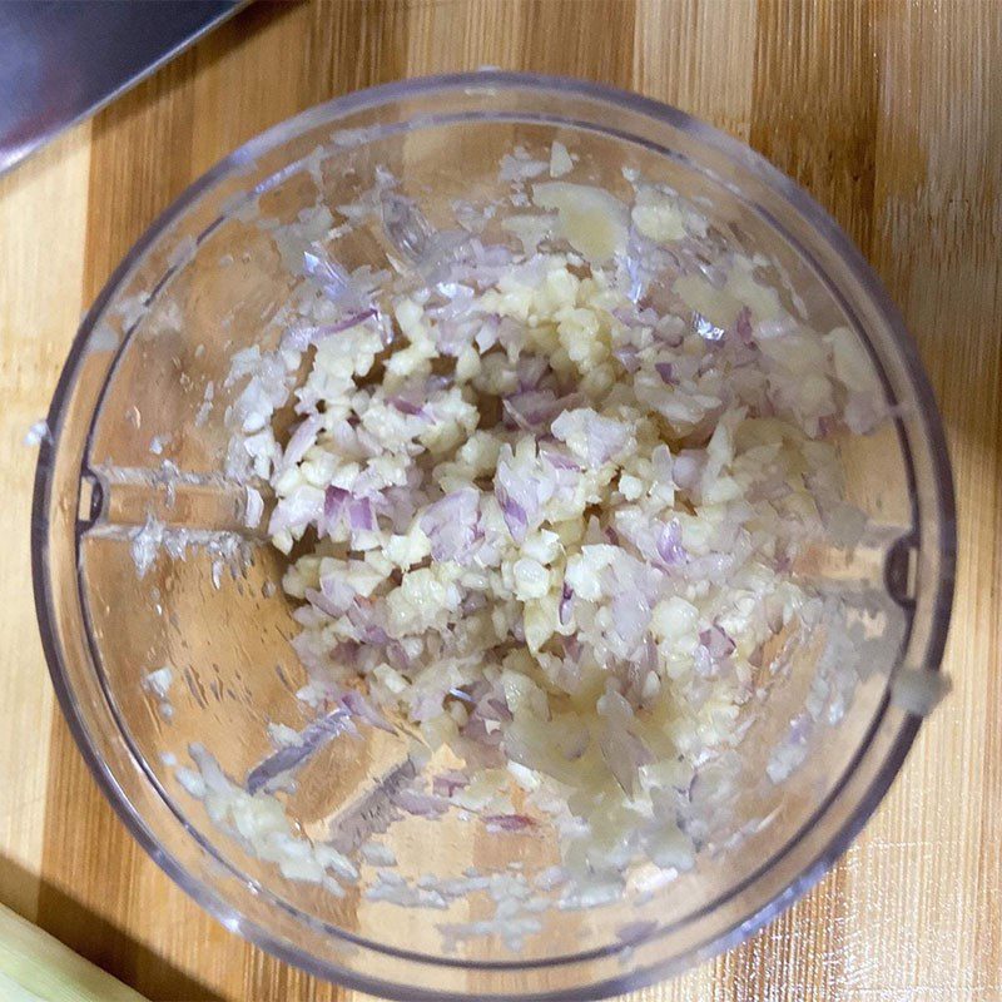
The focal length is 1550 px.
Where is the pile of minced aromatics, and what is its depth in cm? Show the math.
Position in the image: (551, 501)
Edge pixels: (511, 160), (606, 867)
Apparent size = sqrt((606 - 511)**2 + (867 - 160)**2) = 713 px
True size ~ 8.8 cm
Depth = focal length * true size / apparent size = 1550 * 8.8 / 713 = 19.1 cm
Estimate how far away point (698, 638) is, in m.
0.19
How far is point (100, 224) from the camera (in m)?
0.21
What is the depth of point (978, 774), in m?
0.19
